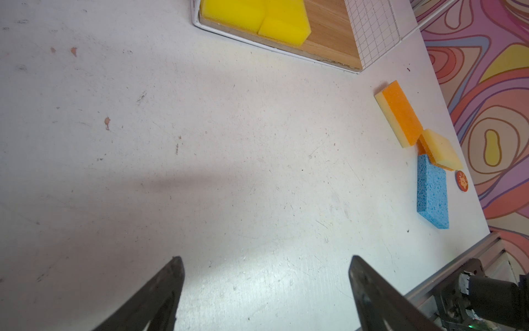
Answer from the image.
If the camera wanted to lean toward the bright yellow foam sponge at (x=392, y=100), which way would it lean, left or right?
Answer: Right.
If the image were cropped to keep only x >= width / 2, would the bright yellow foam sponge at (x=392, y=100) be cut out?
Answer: No.
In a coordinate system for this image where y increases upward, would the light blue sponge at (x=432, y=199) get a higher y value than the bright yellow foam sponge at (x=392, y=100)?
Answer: No.
